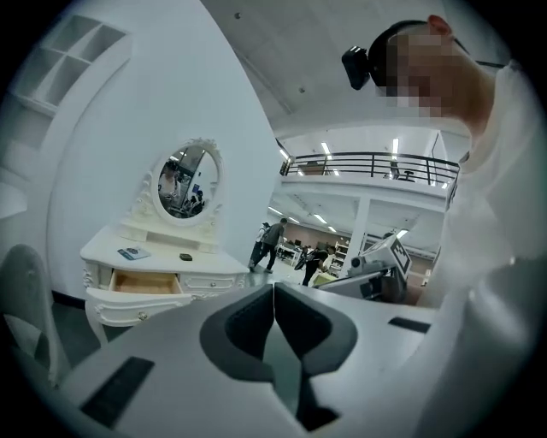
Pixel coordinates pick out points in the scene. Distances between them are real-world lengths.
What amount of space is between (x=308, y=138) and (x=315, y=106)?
1.375m

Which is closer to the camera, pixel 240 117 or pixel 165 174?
pixel 165 174

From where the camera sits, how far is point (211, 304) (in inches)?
2.69

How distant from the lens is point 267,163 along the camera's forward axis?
1409mm

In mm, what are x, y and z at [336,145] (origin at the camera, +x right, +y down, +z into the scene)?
(2536, -2904, 4423)

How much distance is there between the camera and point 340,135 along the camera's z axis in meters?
3.998

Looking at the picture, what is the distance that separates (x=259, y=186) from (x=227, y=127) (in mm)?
656

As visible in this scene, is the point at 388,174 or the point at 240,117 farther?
the point at 388,174

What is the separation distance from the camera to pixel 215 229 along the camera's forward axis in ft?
3.574

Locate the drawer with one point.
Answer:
[144,281]

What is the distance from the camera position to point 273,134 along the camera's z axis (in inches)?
54.19

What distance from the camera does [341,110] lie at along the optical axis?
2952 mm

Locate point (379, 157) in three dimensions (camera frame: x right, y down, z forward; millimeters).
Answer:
(2509, -1430, 2337)

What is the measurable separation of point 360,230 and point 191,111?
2.899 m

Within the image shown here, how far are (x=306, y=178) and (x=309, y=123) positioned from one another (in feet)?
7.800

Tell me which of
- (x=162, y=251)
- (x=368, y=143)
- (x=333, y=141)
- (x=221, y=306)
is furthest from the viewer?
(x=333, y=141)

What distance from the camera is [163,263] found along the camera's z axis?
1.674 feet

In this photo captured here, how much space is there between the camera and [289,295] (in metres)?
0.089
